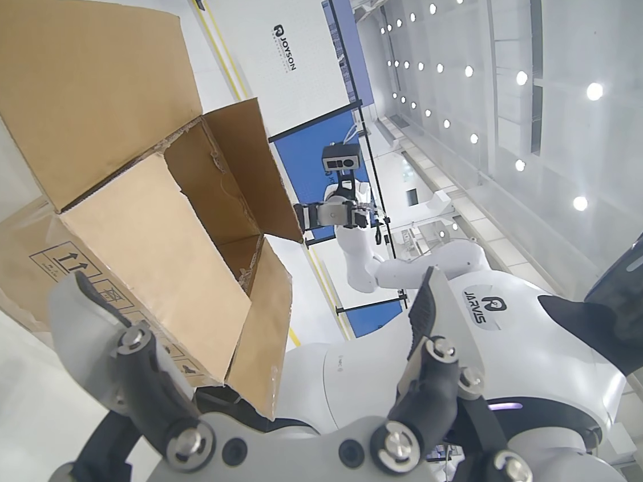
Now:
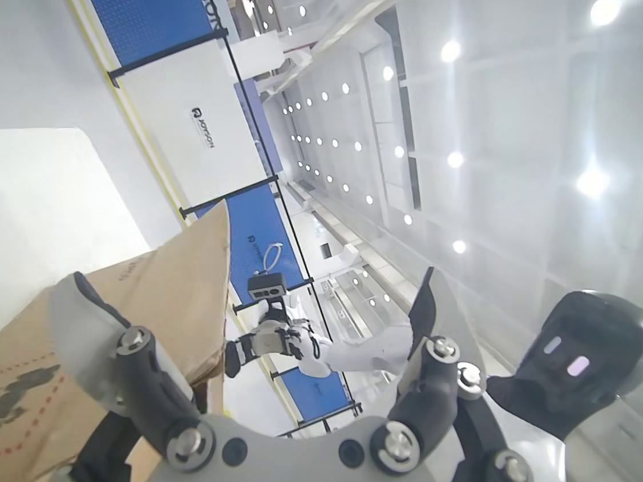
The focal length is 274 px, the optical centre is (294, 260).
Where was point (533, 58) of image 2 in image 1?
out of view
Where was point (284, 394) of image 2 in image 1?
[346, 330]
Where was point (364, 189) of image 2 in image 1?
[470, 125]
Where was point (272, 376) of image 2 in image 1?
[337, 310]
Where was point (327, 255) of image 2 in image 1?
[412, 202]
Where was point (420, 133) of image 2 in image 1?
[552, 53]
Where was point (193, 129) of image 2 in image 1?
[274, 50]
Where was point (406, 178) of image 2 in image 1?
[526, 112]
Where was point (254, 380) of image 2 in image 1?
[318, 312]
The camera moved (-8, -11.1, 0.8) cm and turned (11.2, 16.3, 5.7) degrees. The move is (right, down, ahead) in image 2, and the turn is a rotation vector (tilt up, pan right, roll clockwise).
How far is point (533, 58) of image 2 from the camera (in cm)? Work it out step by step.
Match in image 1: out of view, so can't triangulate
Depth by eye ≈ 302.7 cm
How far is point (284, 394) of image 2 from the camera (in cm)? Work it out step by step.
Match in image 1: (346, 330)
Lens distortion: small
With the camera's turn undone = (346, 330) rotated by (-11.2, -16.3, -5.7) degrees = (278, 387)
Shift in y = 387 - 394 = -7 px, too small to triangulate
Depth by eye ≈ 389.2 cm
